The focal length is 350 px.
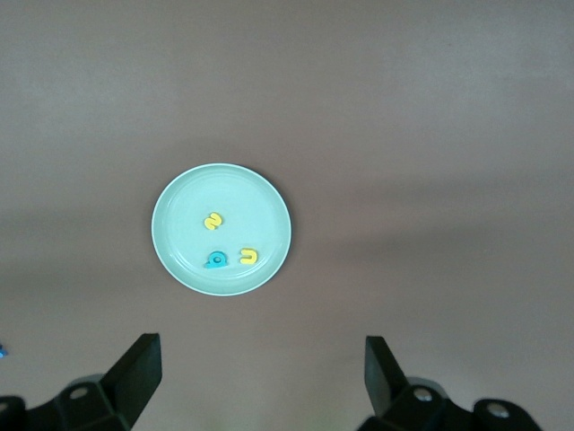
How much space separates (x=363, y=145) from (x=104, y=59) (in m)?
0.371

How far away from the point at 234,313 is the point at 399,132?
377mm

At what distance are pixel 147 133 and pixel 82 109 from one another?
9.0 cm

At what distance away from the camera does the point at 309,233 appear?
531 millimetres

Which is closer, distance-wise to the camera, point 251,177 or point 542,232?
point 251,177

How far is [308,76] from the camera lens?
18.68 inches

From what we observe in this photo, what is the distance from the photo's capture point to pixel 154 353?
145 mm

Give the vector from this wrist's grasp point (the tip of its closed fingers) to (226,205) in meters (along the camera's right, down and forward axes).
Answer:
(-0.081, -0.077, 0.347)

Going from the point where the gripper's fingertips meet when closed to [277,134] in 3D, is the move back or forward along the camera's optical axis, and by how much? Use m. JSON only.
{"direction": "forward", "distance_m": 0.328}

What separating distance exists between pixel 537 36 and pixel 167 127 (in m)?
0.529

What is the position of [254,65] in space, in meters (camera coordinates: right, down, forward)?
(-0.047, -0.204, 0.467)

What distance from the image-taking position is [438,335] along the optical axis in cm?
58.7

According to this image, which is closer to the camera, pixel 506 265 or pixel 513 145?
pixel 513 145

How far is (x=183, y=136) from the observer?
1.595ft

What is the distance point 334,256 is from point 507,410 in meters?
0.449

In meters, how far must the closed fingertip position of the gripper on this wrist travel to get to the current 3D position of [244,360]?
0.460

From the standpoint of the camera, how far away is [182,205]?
1.657 ft

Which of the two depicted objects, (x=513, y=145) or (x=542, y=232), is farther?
(x=542, y=232)

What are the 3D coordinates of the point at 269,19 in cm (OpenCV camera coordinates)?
(-2.6, -26.0, 45.4)

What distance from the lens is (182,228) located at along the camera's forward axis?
0.515 metres

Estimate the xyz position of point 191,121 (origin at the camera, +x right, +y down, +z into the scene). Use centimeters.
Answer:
(-13.6, -13.2, 48.1)

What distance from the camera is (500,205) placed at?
1.755 feet

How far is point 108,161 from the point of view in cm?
48.9

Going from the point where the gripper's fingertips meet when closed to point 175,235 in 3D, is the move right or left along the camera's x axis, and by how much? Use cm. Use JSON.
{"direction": "left", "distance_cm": 15.8}

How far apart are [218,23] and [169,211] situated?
0.263 m
